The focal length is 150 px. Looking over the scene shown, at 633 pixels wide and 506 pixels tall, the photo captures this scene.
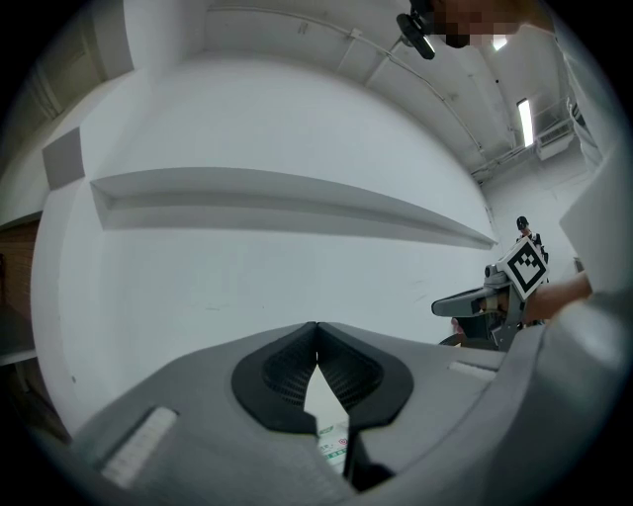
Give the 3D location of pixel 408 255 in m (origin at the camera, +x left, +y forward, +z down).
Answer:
(-0.593, 0.865, 0.028)

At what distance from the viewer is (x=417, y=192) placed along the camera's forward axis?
0.793 metres

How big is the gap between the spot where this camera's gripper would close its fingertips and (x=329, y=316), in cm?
53.2

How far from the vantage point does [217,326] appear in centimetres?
43.6

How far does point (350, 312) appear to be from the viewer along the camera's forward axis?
0.630 metres

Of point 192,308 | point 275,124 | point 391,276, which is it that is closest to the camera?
point 192,308

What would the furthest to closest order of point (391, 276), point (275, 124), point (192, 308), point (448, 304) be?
point (391, 276)
point (275, 124)
point (192, 308)
point (448, 304)

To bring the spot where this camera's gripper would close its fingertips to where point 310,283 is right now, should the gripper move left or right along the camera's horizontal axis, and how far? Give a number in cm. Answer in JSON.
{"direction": "left", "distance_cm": 3.3}

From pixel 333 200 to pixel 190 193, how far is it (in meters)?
0.633

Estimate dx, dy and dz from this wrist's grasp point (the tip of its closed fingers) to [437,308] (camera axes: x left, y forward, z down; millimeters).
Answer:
(-189, 84, 40)

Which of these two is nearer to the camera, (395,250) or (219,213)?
(219,213)

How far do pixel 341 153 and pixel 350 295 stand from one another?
65.2 cm

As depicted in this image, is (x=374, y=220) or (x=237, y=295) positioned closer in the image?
(x=237, y=295)

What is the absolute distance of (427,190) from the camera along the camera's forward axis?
2.853 ft

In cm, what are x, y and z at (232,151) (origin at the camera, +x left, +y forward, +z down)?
(28.8, 42.1, -34.6)

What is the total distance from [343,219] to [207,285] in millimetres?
653

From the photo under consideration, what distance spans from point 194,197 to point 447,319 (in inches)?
71.75

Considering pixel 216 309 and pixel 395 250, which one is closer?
pixel 216 309

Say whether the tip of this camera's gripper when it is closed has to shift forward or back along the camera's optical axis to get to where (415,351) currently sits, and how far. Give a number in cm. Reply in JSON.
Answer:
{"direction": "back", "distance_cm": 5.9}

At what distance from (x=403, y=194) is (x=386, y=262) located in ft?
1.261

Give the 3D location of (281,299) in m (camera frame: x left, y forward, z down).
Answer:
(0.131, 0.539, 0.184)

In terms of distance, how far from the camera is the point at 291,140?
521 millimetres

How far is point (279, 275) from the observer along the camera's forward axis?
1.832 ft

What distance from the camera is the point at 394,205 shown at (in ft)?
2.451

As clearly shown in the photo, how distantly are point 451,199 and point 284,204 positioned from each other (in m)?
1.512

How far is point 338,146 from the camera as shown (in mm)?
613

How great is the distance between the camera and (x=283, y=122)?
0.534 metres
